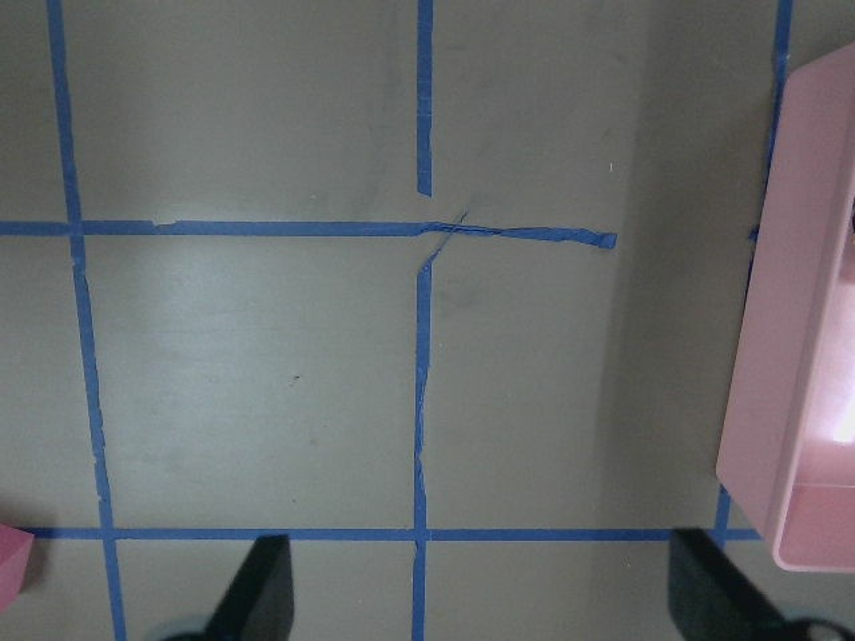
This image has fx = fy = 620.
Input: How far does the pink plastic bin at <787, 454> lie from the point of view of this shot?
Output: 370 millimetres
